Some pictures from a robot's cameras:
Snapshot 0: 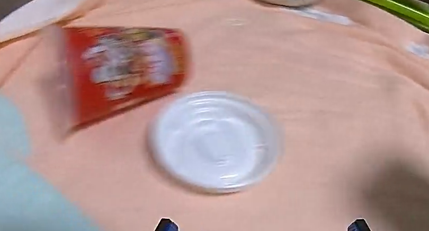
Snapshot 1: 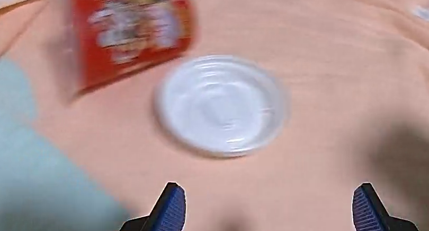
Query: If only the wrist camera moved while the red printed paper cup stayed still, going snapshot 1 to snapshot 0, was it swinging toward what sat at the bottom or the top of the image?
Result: the top
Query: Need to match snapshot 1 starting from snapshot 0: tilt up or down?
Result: down
